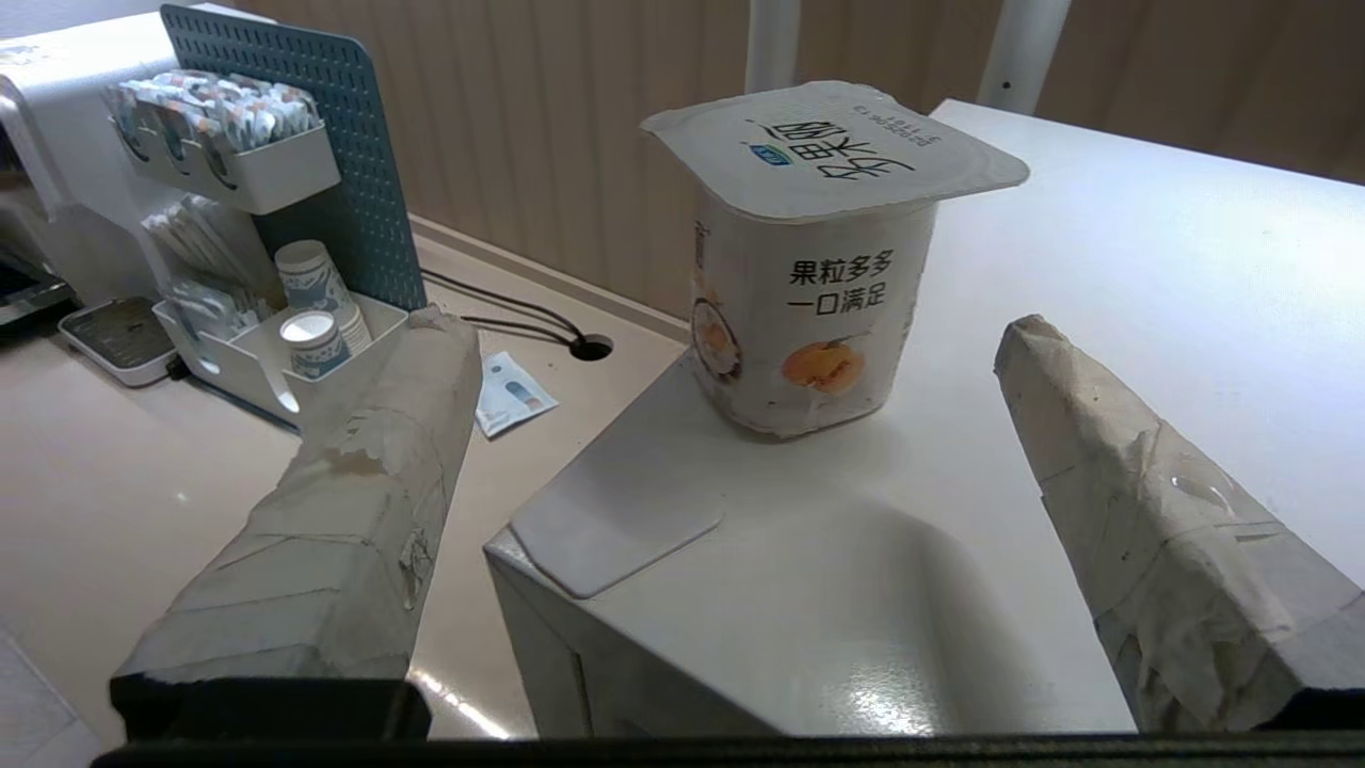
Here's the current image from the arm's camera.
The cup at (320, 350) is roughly 5.2cm across.
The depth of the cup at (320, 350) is 73.1cm.
